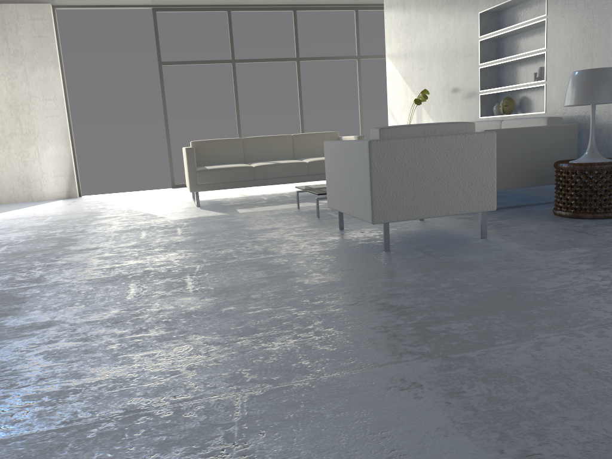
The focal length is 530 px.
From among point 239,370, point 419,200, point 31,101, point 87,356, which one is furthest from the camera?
point 31,101

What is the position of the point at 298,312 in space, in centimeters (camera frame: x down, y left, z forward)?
(31, 3, 196)

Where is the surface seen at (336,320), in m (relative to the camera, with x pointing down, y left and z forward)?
(0.32, -0.11, 1.86)

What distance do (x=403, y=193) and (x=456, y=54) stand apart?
3.30 meters

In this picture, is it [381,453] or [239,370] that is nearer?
[381,453]

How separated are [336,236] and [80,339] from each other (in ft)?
5.95

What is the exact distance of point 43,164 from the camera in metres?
7.04

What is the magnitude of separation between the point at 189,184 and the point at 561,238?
352 cm

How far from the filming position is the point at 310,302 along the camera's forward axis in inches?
81.6

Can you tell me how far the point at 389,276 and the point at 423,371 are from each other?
95 cm

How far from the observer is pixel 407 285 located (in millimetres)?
2206

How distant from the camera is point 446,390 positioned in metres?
1.31

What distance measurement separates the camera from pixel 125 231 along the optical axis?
4082mm

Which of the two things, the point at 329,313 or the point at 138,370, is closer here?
the point at 138,370

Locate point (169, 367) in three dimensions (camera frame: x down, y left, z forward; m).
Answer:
(0.40, 0.40, 1.56)

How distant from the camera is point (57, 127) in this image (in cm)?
701

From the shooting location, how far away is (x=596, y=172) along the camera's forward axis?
3.87 m

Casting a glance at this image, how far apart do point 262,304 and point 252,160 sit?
4.05 m

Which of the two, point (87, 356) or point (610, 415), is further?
point (87, 356)

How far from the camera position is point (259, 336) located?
1748 millimetres

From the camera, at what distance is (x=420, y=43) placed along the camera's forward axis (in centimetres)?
619

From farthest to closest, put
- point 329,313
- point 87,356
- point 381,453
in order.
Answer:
point 329,313, point 87,356, point 381,453

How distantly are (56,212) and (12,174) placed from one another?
1.85 metres
